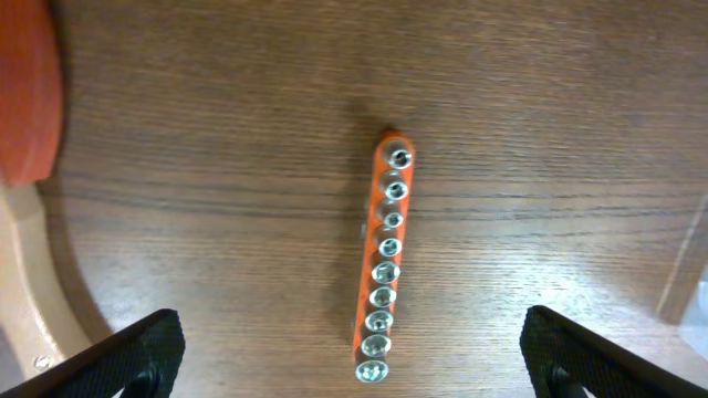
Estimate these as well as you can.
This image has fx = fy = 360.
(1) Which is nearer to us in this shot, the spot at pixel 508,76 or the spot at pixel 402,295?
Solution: the spot at pixel 508,76
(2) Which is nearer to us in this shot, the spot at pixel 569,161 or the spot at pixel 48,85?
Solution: the spot at pixel 48,85
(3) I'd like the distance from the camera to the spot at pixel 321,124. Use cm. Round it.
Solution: roughly 15 centimeters
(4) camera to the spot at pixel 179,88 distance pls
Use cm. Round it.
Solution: roughly 14 centimeters
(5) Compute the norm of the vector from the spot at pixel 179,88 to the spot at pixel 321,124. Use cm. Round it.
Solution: roughly 6 centimeters
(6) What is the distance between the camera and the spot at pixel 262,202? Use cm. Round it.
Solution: roughly 16 centimeters
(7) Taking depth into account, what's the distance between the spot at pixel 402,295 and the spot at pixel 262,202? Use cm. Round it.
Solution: roughly 9 centimeters
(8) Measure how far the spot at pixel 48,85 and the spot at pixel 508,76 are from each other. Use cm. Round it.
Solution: roughly 18 centimeters
